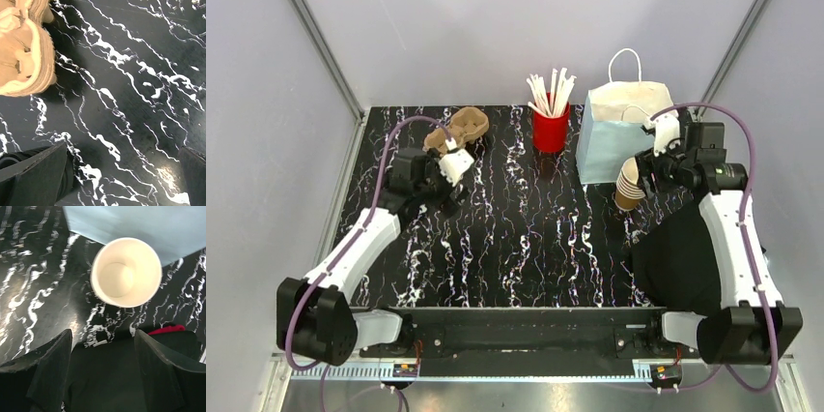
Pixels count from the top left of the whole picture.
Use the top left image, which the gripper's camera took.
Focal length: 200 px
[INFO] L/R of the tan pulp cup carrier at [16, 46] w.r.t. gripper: left
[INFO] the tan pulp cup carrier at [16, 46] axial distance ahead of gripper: 22 centimeters
